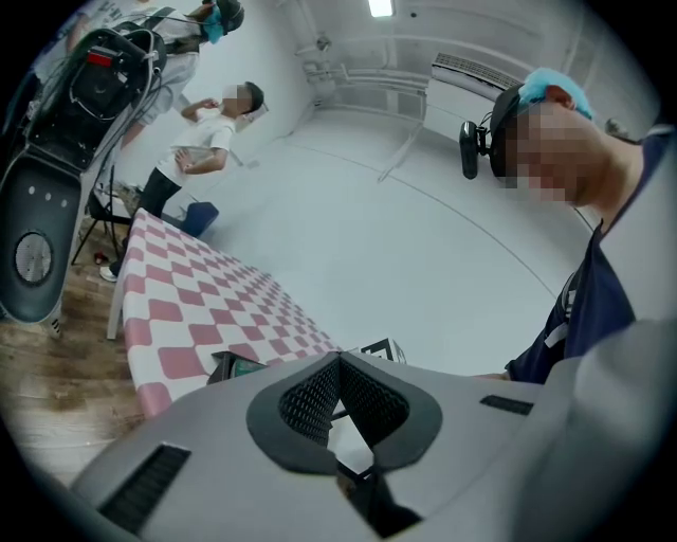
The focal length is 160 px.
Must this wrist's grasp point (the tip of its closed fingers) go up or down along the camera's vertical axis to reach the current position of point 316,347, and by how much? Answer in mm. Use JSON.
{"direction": "down", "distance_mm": 330}

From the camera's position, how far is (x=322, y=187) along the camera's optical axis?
143.0 cm

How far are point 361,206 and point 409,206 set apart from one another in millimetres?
396

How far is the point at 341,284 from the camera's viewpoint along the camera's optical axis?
1.129 m

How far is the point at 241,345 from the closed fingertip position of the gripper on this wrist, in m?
0.419

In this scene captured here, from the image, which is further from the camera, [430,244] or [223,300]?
[430,244]

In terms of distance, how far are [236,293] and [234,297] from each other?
45 millimetres

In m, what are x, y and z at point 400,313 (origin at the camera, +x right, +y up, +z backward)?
(0.408, -0.279, -0.981)

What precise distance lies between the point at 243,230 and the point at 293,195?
0.647 m

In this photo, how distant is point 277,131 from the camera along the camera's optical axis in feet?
5.941

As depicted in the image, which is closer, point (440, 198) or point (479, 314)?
point (479, 314)

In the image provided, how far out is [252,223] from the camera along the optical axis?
152.6cm

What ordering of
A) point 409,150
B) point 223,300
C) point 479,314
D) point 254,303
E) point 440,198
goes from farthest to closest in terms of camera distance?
point 409,150
point 440,198
point 479,314
point 254,303
point 223,300

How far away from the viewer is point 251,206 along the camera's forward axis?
1.614m

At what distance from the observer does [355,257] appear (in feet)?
3.793

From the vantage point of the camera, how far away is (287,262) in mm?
1288

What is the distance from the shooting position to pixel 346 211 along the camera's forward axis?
1.288m

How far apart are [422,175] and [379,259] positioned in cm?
93.0

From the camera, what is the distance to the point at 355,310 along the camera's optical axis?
1.056 metres

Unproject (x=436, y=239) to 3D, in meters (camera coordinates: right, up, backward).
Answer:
(0.720, 0.229, -1.047)

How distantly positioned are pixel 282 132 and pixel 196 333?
2.766 m

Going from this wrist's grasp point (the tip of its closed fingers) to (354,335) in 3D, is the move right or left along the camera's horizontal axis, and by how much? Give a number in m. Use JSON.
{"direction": "right", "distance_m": 0.106}

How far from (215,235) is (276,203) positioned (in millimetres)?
921

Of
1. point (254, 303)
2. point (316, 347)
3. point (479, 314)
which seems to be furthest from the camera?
point (479, 314)

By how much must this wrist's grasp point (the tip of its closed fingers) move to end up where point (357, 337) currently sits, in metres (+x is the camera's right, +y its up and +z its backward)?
(0.120, -0.384, -0.897)

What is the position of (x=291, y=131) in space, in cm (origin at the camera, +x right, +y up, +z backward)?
(-71.0, 214.7, -194.5)

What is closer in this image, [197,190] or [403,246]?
[403,246]
